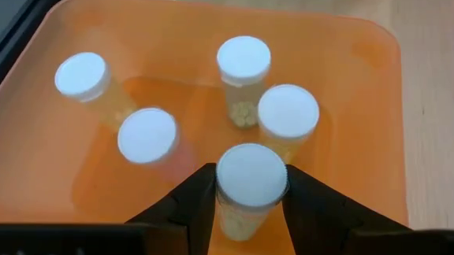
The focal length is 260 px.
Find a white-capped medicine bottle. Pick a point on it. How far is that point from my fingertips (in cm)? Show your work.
Where the fingertips would meet: at (250, 177), depth ≈ 11.0 cm
White-capped medicine bottle: at (251, 173), depth ≈ 8.9 cm
Forward = object depth − fingertip depth = 8.9 − 11.0 = -2.1 cm
Right of the fingertips ≈ -0.1 cm
Down from the fingertips ≈ -0.5 cm
Total distance = √(forward² + right² + down²) = √((-2.1)² + (-0.1)² + (-0.5)²) = 2.2 cm
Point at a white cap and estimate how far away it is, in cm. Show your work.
Location: (83, 74)
Opposite edges: (65, 95), (101, 58)
Size in pixels = √((101 − 65)² + (95 − 58)²) = 52 px
Actual size ≈ 2.5 cm
Distance from the camera = focal length × actual size ÷ size in pixels = 260 × 2.5 ÷ 52 = 12.5 cm
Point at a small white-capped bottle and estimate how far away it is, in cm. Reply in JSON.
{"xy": [244, 51], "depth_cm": 12.5}
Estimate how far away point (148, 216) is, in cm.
6.4
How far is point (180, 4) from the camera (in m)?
0.138
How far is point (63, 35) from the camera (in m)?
0.143
